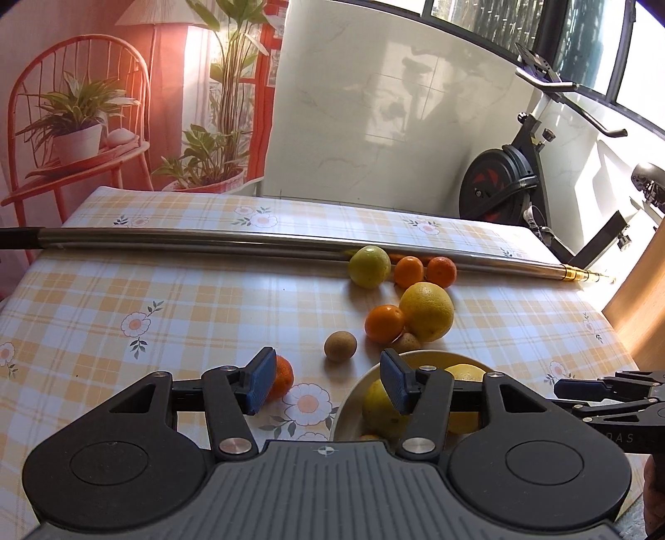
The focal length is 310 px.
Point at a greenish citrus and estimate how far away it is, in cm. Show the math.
Position in the image: (369, 267)
Edge pixels: (353, 281), (386, 253)
Size in pixels = √((386 − 353)² + (281 − 253)²) = 43 px
Actual size ≈ 4.9 cm
Depth = focal length × actual size / size in pixels = 310 × 4.9 / 43 = 35.3 cm
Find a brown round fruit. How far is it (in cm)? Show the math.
Position in the image: (340, 346)
Edge pixels: (323, 347), (357, 347)
Size in pixels = 357 − 323 = 34 px
Actual size ≈ 2.9 cm
Depth = focal length × actual size / size in pixels = 310 × 2.9 / 34 = 26.4 cm
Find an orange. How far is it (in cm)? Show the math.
Position in the image: (385, 323)
Edge pixels: (369, 339), (400, 308)
Size in pixels = √((400 − 369)² + (339 − 308)²) = 44 px
Actual size ≈ 4.1 cm
Depth = focal length × actual size / size in pixels = 310 × 4.1 / 44 = 28.9 cm
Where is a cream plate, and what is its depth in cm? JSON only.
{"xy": [353, 399], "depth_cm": 22.1}
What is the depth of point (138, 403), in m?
0.076
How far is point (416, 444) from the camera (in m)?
0.061
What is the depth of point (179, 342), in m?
0.258
